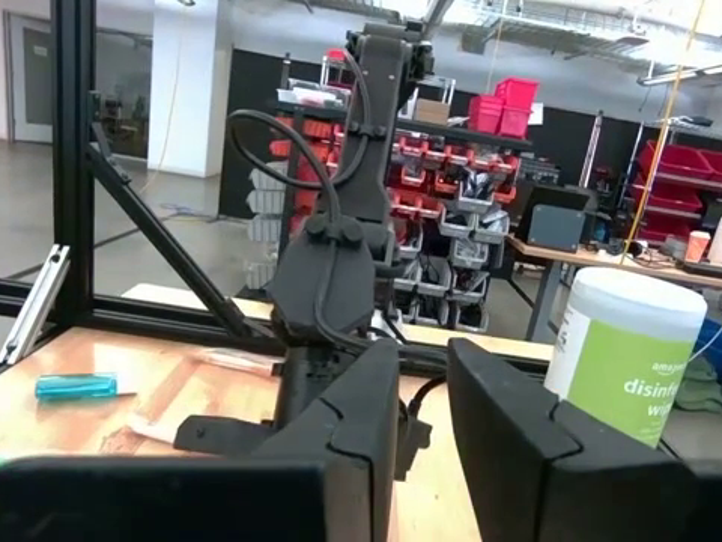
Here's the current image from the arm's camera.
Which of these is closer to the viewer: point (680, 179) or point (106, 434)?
point (106, 434)
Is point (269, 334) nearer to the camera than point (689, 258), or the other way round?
point (269, 334)
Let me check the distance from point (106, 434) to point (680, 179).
4.63m
